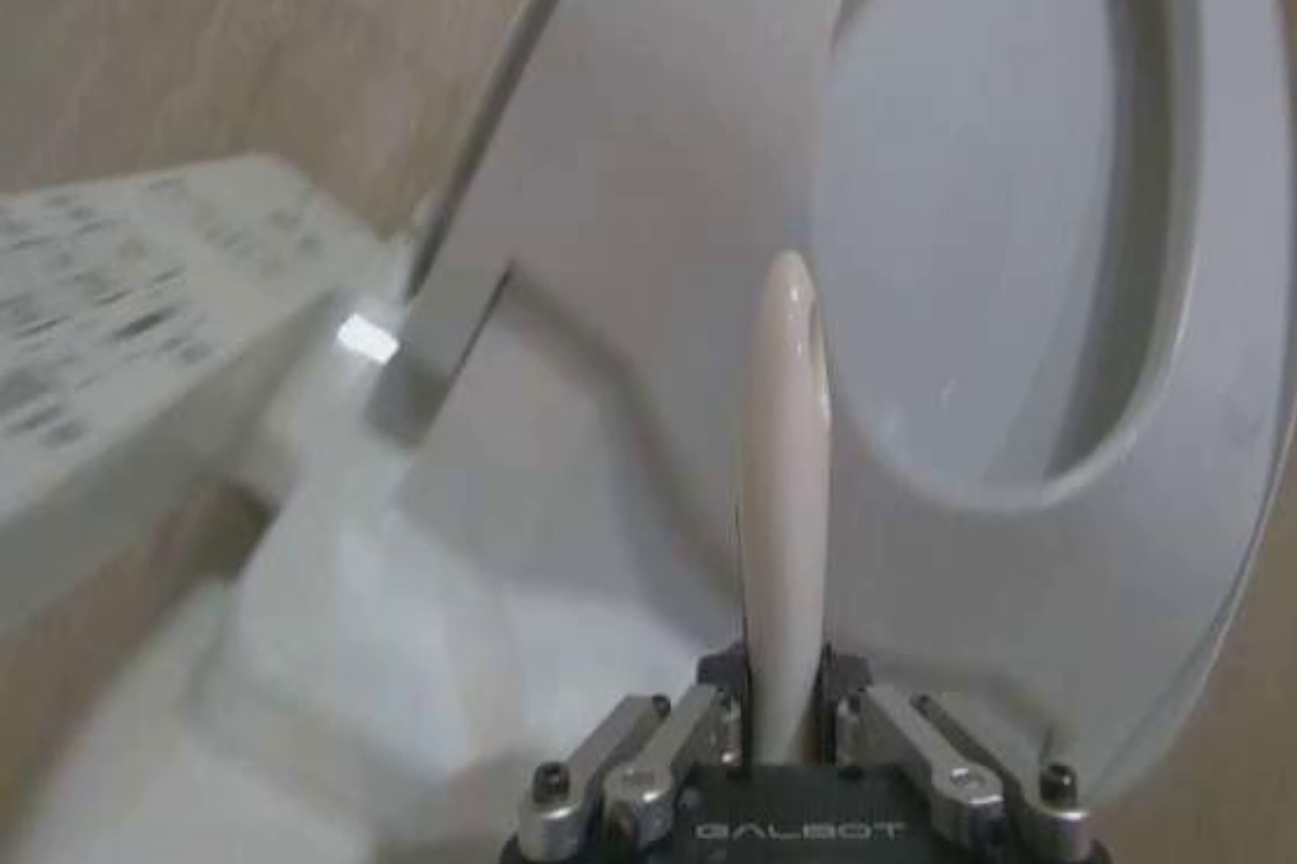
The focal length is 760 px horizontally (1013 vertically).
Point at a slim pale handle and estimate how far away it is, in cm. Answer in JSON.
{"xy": [788, 418], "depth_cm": 16.2}
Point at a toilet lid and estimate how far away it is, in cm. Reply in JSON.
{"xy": [1028, 138], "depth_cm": 40.2}
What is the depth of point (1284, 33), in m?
0.423
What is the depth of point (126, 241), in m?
0.249
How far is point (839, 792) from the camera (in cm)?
13.2
